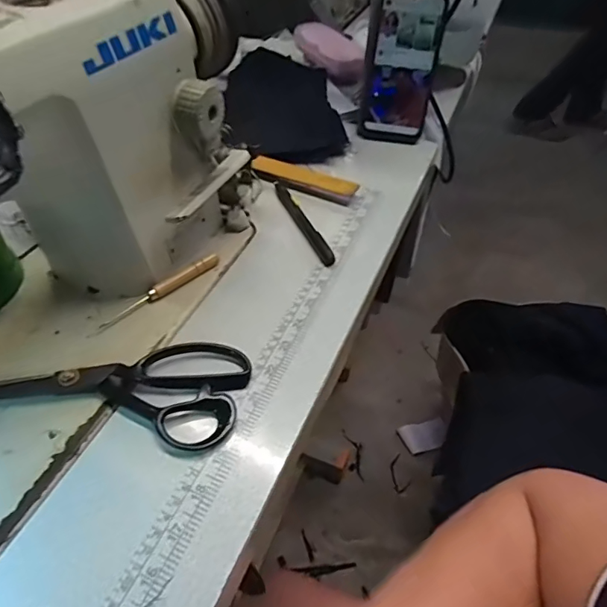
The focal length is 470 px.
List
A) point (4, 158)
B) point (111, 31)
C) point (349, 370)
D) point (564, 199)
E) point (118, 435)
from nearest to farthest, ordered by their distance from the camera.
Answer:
point (4, 158) < point (111, 31) < point (118, 435) < point (349, 370) < point (564, 199)

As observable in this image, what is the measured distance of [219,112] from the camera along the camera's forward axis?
36.6 cm

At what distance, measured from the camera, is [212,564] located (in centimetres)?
27.0

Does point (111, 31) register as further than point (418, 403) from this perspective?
No

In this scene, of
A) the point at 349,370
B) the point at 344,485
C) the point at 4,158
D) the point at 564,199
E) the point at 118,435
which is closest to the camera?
the point at 4,158

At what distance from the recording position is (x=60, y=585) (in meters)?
0.262

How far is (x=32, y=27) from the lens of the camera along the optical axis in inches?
9.92

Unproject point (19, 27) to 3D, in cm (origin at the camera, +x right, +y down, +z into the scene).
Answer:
(-15.0, -14.6, 24.9)

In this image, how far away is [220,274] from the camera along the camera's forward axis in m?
0.431

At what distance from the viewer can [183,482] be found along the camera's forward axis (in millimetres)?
300

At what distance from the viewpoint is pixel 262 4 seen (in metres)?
0.781

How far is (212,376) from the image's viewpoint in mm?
347

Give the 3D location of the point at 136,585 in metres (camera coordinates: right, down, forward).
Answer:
(-0.093, 0.156, 0.261)

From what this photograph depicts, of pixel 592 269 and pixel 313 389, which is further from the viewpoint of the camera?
pixel 592 269

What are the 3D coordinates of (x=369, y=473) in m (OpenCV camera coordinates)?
(0.151, 0.390, 1.082)

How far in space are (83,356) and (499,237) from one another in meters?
1.647

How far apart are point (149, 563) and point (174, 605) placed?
2.7cm

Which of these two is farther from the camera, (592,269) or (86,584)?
(592,269)

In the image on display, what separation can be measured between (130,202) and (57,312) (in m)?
0.124

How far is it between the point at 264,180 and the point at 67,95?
26.5 cm

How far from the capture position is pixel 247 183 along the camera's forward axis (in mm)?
516

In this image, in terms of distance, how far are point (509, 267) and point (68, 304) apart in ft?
5.421

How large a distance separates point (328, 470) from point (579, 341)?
0.568 m
